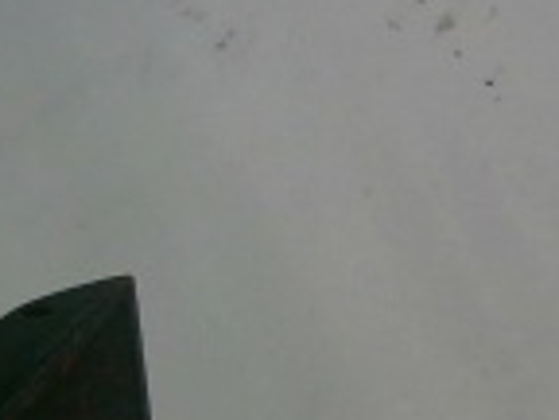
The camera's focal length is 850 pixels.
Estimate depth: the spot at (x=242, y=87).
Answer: 269 mm
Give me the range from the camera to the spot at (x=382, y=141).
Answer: 258 mm
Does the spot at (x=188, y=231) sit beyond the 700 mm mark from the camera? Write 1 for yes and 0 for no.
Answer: 0
